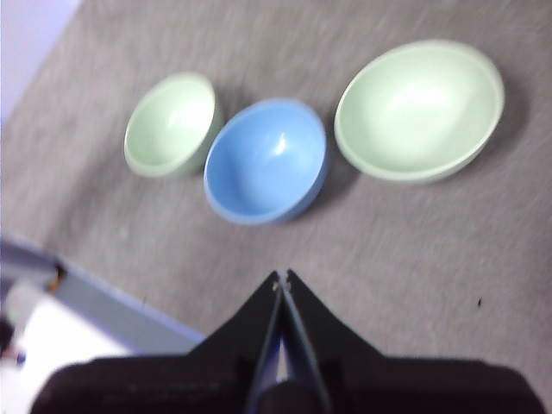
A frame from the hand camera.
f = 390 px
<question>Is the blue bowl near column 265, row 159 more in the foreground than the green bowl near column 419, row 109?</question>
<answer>No.</answer>
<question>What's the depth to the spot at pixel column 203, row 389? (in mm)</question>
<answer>53 millimeters.</answer>
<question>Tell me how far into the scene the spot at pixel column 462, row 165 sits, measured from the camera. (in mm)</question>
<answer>305 millimeters.</answer>
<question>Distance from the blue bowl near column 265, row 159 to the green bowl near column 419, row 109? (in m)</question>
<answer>0.177 meters.</answer>
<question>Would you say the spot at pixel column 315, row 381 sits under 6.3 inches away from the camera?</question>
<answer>Yes.</answer>
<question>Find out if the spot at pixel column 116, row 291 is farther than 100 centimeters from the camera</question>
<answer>No.</answer>
